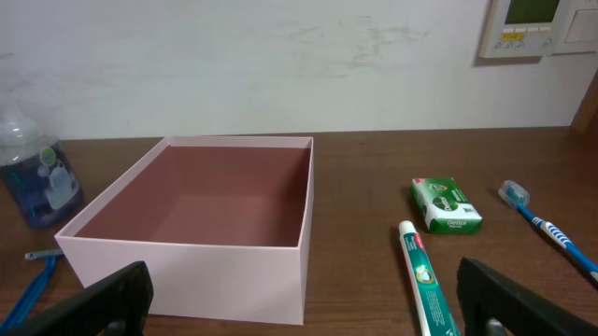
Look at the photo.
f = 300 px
**Question:** Trimming the image from the top edge downward, which of the green packet at (x=451, y=216) or the toothpaste tube at (x=436, y=322) stays visible longer?
**Answer:** the toothpaste tube

**Question:** If depth is the z coordinate along the optical axis, pointing away from the lens, is the depth of the blue toothbrush at (x=514, y=194) higher than that of the toothpaste tube at (x=436, y=322)?
**Answer:** yes

